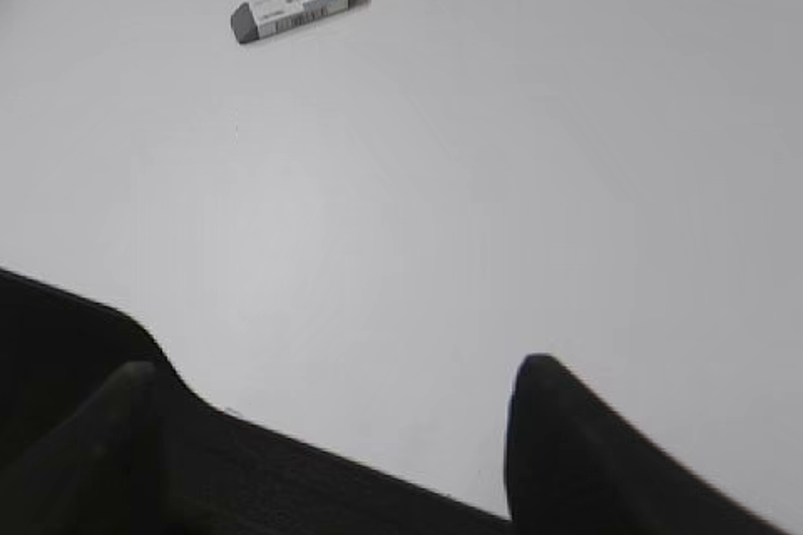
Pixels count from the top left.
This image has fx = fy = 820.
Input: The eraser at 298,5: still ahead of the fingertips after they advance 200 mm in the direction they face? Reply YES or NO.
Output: YES.
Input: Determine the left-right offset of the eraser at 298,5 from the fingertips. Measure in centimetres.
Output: I'd say 1.4 cm to the left.
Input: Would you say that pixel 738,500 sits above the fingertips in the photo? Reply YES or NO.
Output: NO.
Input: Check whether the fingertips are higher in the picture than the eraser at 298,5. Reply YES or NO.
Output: NO.
